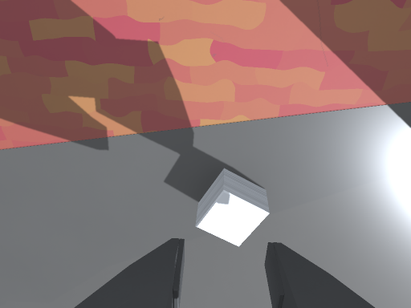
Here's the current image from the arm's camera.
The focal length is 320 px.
Question: Give me the direct distance from the block at x=232, y=207 to the spot at pixel x=209, y=5. Use centimetres. Format: JSON
Answer: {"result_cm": 9.8}

Question: What is the true 3D distance from the spot at pixel x=335, y=87 to the spot at pixel x=141, y=88, in centimetres? Format: JSON
Answer: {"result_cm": 9.5}

Question: From where this photo was taken, how far away is the block at x=232, y=207, in centimetres? Format: JSON
Answer: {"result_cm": 16.8}

